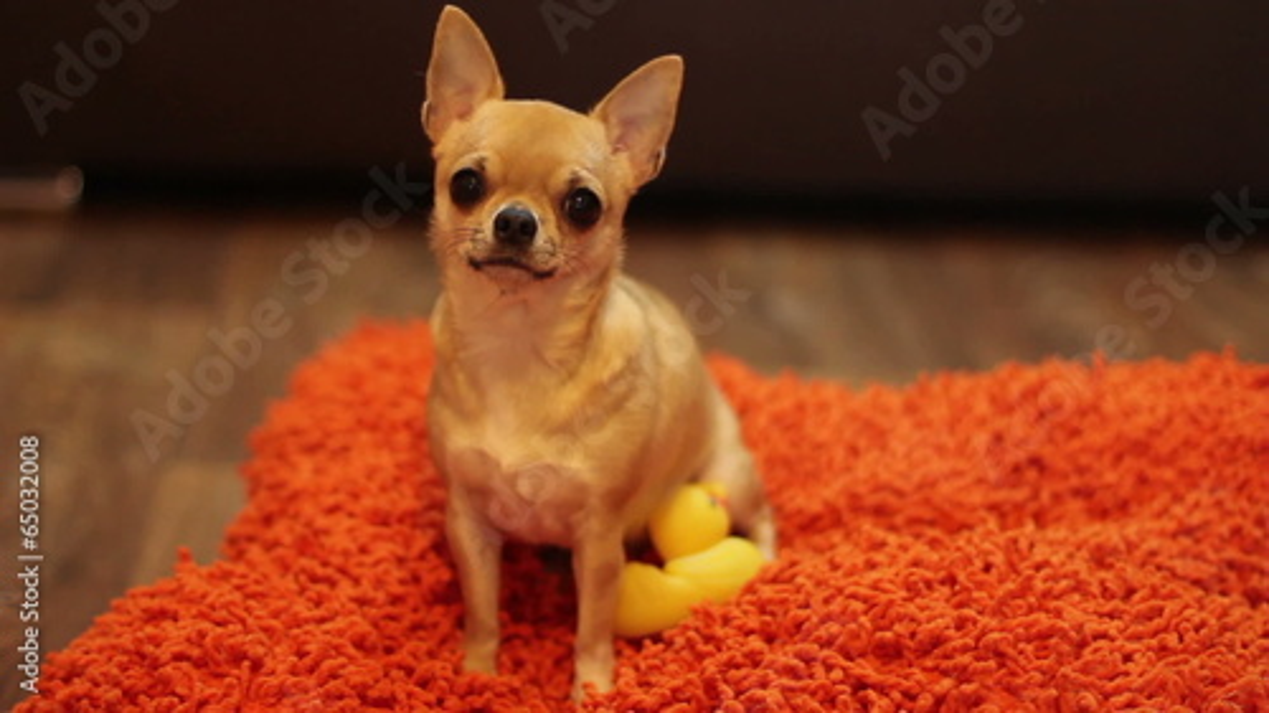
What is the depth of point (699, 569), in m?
0.989
